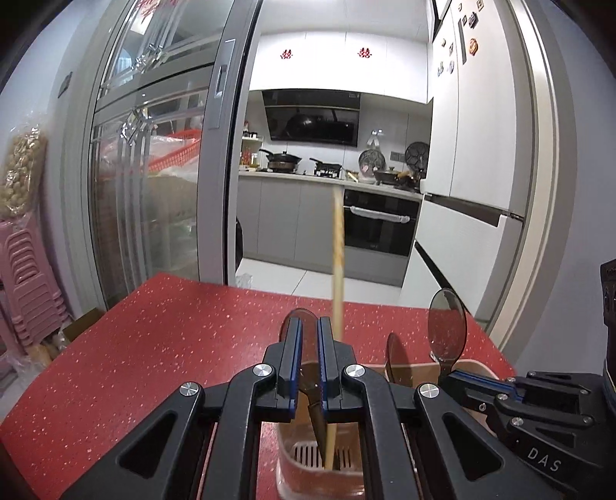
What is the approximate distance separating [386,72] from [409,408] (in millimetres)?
2161

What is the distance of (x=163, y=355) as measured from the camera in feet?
0.889

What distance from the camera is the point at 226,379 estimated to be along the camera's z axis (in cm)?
26.0

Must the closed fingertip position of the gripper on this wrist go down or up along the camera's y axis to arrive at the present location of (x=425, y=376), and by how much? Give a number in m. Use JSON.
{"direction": "down", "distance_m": 0.049}

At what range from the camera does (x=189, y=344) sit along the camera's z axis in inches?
12.08

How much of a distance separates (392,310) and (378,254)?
1415 millimetres

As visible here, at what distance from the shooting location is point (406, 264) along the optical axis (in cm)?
180.8

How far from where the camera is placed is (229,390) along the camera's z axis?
0.067 meters

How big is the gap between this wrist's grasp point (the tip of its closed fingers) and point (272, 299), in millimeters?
349

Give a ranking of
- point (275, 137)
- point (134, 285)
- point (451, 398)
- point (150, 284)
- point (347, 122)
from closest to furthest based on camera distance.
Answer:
point (451, 398) < point (150, 284) < point (134, 285) < point (347, 122) < point (275, 137)

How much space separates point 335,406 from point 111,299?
3.533ft

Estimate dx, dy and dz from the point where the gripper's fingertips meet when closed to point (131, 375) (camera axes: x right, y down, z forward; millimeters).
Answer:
(-235, 113, 88)

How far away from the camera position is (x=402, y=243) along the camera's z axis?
5.767 ft

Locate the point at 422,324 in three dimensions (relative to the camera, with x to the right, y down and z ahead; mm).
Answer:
(223, 123, 426)

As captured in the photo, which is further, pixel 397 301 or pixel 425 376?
pixel 397 301

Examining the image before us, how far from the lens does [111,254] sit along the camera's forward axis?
66.0 cm

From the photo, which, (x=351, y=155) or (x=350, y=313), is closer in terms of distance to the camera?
(x=350, y=313)

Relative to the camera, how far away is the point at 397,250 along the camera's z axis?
1788mm

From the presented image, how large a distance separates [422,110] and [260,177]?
157.0cm

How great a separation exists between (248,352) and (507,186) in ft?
2.059

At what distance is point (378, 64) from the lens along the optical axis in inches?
54.48

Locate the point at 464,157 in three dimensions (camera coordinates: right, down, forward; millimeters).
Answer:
(536, -369, 639)

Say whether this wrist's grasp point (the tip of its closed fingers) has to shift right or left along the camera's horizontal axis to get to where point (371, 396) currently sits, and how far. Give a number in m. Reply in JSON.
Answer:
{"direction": "right", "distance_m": 0.020}

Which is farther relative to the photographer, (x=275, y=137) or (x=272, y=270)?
(x=275, y=137)

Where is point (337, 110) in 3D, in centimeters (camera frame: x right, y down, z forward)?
(24.6, -140.3, 186.1)

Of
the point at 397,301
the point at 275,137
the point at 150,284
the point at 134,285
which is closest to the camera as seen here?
the point at 150,284

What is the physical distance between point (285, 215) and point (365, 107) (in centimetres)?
131.5
